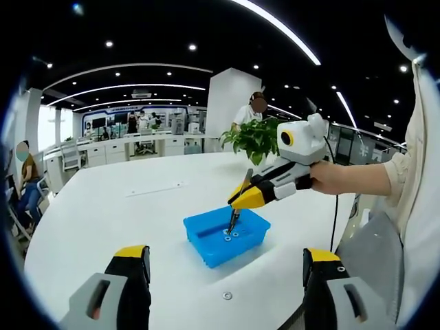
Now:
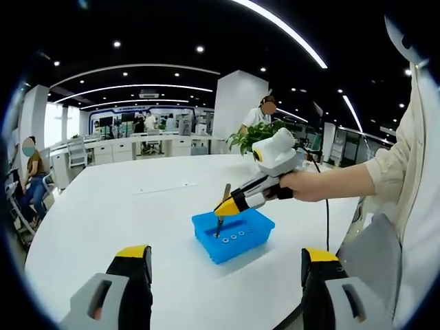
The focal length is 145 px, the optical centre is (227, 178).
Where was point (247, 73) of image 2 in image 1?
[239, 70]
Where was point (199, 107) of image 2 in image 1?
[191, 106]
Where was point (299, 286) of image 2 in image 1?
[300, 287]
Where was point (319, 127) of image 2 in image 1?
hidden
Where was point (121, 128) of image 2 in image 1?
[114, 129]
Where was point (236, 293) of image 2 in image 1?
[232, 298]
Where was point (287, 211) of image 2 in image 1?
[284, 211]
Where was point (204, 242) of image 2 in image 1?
[197, 245]
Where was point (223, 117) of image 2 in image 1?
[215, 116]
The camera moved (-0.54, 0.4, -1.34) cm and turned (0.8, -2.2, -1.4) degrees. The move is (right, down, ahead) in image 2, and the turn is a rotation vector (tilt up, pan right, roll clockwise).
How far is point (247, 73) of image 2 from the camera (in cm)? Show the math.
Match in image 1: (239, 70)
Lens distortion: too large to triangulate
Depth by eye ~ 268.7 cm
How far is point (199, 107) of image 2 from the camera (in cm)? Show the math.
Match in image 1: (191, 106)
Lens distortion: too large to triangulate
Depth by eye ~ 524.9 cm
